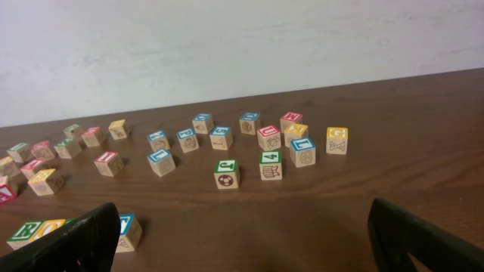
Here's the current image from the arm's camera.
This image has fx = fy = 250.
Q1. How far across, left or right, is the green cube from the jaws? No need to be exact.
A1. Left: 2 centimetres.

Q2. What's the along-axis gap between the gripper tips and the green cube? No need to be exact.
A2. 21 centimetres.

